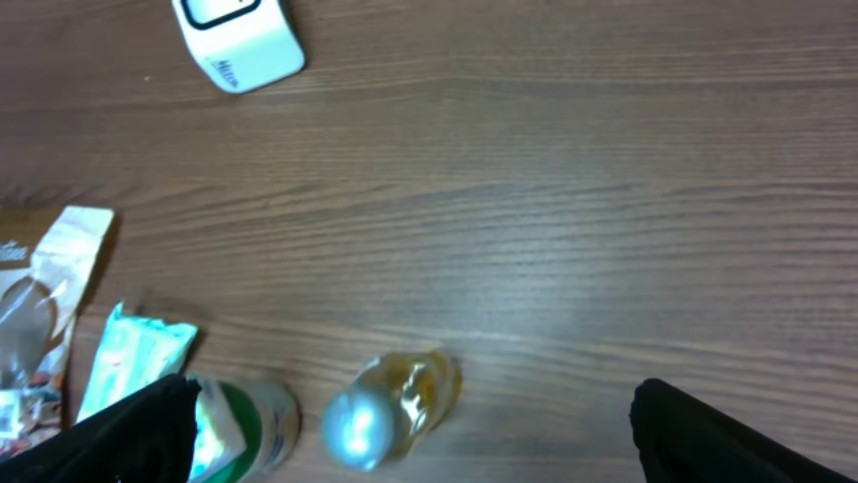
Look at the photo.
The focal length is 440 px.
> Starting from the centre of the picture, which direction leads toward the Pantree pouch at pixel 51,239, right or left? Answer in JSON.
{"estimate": "left"}
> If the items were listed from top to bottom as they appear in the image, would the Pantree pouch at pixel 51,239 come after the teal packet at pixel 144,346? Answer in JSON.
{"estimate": "no"}
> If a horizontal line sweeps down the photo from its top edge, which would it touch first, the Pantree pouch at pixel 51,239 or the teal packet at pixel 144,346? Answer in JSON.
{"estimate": "the Pantree pouch"}
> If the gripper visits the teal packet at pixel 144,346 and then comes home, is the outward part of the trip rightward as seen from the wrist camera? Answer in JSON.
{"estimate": "no"}
